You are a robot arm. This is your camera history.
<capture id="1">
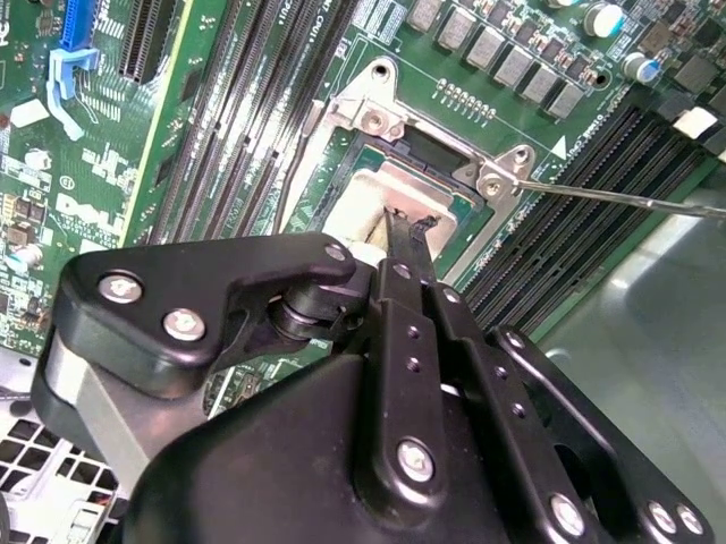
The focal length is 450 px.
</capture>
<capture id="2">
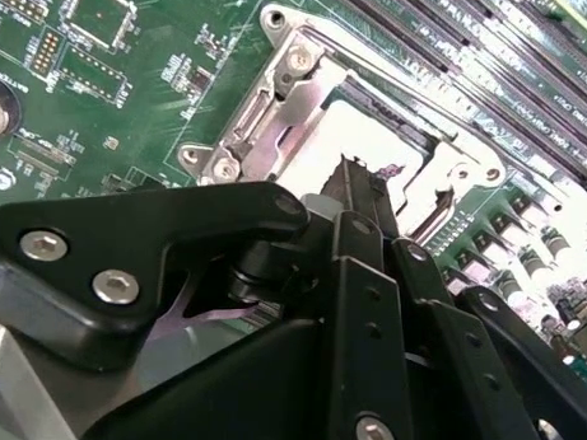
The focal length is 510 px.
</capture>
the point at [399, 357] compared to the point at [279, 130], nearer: point at [399, 357]
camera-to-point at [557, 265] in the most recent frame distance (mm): 196
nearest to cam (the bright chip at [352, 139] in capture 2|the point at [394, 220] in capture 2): point at [394, 220] in capture 2
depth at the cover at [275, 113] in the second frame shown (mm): 166
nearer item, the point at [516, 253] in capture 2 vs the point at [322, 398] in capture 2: point at [322, 398] in capture 2
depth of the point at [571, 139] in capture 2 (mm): 171
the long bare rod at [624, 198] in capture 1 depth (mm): 115
